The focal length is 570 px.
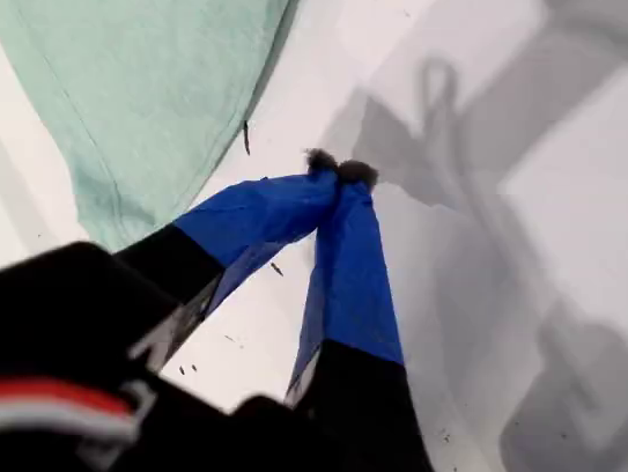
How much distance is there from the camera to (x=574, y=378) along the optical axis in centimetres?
14.9

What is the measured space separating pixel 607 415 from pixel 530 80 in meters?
0.088

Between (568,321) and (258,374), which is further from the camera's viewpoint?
(258,374)

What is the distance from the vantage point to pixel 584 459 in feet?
0.503

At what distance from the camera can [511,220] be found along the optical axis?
0.147 m

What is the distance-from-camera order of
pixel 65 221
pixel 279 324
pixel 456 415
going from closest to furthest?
1. pixel 456 415
2. pixel 279 324
3. pixel 65 221

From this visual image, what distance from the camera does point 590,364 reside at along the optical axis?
146 mm

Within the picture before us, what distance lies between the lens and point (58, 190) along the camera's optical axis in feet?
1.054

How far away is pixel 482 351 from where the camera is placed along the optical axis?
165 mm

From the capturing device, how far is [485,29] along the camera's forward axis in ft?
0.450

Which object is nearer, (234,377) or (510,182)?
(510,182)

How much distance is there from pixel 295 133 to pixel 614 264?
0.330 feet

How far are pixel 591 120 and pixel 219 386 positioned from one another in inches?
7.95

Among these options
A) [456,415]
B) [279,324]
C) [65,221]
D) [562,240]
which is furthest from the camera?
[65,221]

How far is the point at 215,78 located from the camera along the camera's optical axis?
0.198 m

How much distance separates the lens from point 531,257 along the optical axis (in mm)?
147

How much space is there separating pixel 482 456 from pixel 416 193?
84 millimetres

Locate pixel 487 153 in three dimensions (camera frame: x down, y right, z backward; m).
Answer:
(-0.021, 0.045, -0.146)

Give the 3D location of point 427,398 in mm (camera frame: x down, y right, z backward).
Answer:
(53, 37, -184)

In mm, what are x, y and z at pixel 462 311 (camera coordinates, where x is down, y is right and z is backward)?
(22, 43, -165)

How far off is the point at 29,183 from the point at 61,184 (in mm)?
39
